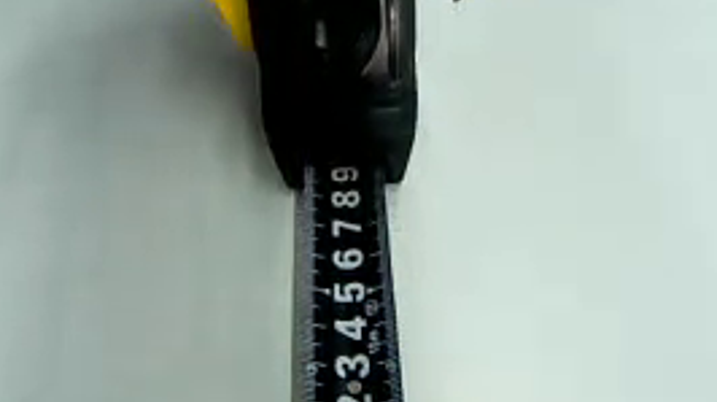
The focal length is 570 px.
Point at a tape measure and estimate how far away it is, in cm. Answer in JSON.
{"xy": [346, 300], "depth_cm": 13.8}
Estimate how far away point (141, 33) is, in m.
0.242
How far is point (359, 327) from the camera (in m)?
0.133
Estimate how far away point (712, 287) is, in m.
0.149
